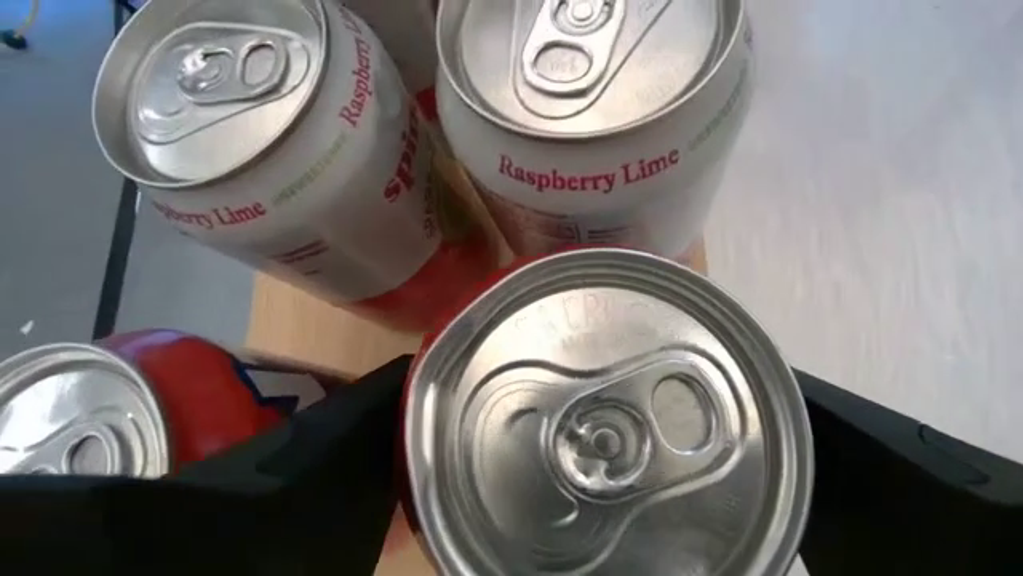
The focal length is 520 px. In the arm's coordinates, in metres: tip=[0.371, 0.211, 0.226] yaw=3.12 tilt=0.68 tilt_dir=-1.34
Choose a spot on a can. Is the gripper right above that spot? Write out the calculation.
Can: at (609, 442)
Going straight down, the gripper lands at: (564, 383)
Offset right in the picture ≈ 0.010 m
Offset up in the picture ≈ -0.013 m
Picture right, in the arm's axes = (cos(yaw), sin(yaw)) = (cos(3.12), sin(3.12)) = (-1.000, 0.022)
Picture up, in the arm's axes = (-sin(yaw), cos(yaw)) = (-0.022, -1.000)
Move = offset right × picture right + offset up × picture up = 0.010 × (-1.000, 0.022) + (-0.013) × (-0.022, -1.000) = (-0.010, 0.013) m
Goal = tip + move = (0.371, 0.211) + (-0.010, 0.013) = (0.361, 0.224) m
Length of the move = √((-0.010)² + 0.013²) = 0.016 m
Lined up (within 0.02 m)? 0.016 < 0.02, so yes
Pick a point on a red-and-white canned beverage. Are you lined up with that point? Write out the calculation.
Red-and-white canned beverage: at (261, 127)
Going straight down, the gripper lands at: (564, 383)
Offset right in the picture ≈ -0.053 m
Offset up in the picture ≈ 0.047 m
Picture right, in the arm's axes = (cos(yaw), sin(yaw)) = (cos(3.12), sin(3.12)) = (-1.000, 0.022)
Picture up, in the arm's axes = (-sin(yaw), cos(yaw)) = (-0.022, -1.000)
Move = offset right × picture right + offset up × picture up = -0.053 × (-1.000, 0.022) + 0.047 × (-0.022, -1.000) = (0.052, -0.048) m
Goal = tip + move = (0.371, 0.211) + (0.052, -0.048) = (0.423, 0.163) m
Length of the move = √(0.052² + (-0.048)²) = 0.071 m
Lined up (within 0.02 m)? 0.071 ≥ 0.02, so no
